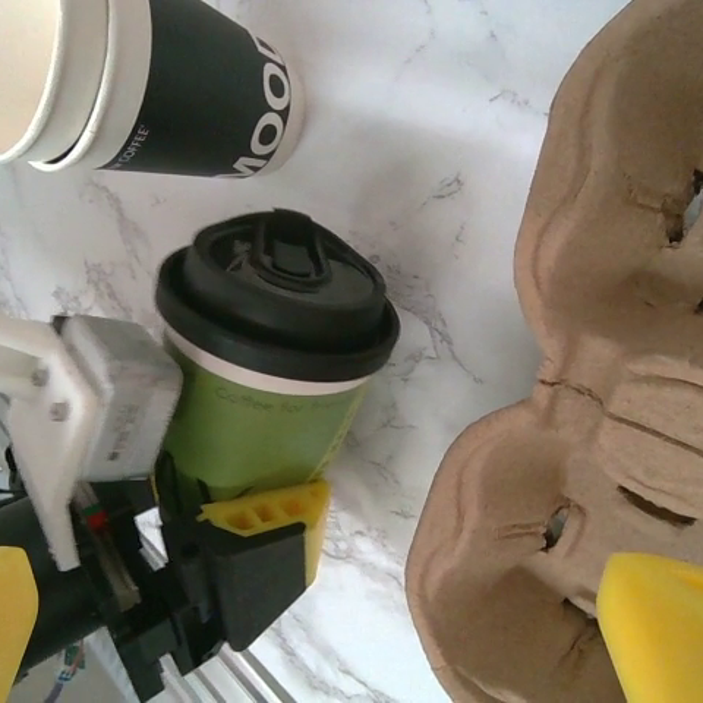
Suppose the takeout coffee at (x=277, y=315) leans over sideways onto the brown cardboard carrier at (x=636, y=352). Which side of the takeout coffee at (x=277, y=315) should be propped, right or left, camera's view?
Right.
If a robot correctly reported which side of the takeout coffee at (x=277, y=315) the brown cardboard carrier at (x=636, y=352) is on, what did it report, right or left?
Right.
